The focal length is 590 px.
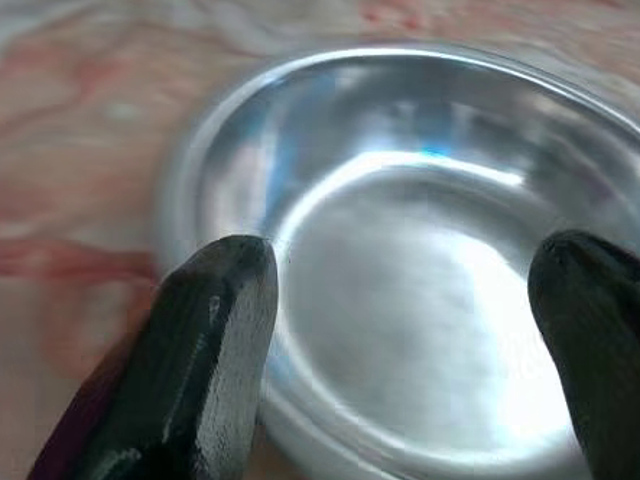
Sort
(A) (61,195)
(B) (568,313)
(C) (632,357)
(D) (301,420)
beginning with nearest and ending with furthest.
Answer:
(C) (632,357), (B) (568,313), (D) (301,420), (A) (61,195)

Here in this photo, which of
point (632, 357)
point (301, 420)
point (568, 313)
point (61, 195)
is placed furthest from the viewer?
point (61, 195)

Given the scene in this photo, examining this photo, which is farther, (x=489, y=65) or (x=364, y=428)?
(x=489, y=65)

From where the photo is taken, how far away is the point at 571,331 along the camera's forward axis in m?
0.086

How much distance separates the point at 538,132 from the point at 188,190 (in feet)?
0.411

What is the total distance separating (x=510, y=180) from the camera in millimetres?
207

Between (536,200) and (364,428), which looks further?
(536,200)

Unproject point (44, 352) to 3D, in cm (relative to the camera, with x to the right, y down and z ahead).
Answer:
(-6.9, 2.8, 15.2)

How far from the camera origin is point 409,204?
198 mm

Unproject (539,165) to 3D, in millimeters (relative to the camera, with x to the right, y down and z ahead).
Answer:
(79, -27, 203)

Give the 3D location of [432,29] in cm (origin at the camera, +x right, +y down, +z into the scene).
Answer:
(5.9, -11.1, 30.0)

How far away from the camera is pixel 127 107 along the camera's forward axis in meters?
0.220

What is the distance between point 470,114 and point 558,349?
13.0 centimetres

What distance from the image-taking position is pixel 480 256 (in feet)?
0.619

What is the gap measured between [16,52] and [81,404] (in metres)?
0.215

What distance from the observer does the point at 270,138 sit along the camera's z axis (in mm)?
178

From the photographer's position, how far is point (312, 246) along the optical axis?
0.591 ft

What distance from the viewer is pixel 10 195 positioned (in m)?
0.185

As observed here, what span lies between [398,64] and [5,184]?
0.131m

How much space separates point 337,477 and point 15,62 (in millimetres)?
203

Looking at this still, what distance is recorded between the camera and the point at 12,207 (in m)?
0.182

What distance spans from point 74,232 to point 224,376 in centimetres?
12.6

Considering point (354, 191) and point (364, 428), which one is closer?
point (364, 428)
